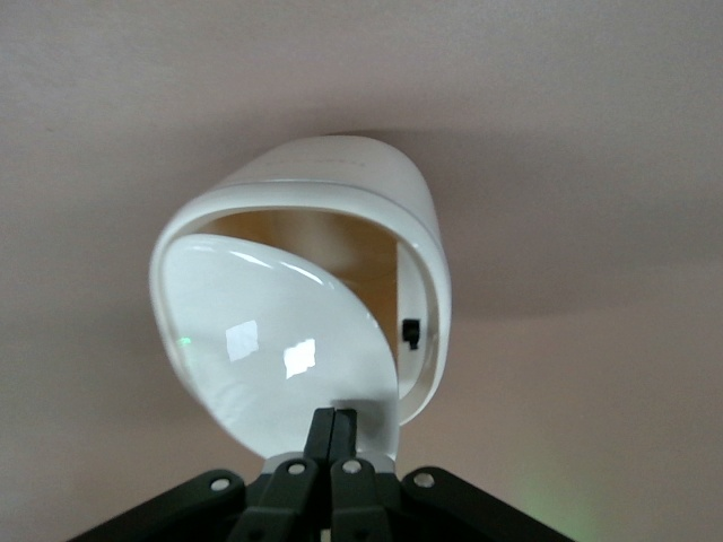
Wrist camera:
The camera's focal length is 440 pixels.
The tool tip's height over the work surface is 17.8 cm.
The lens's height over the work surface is 28.7 cm.
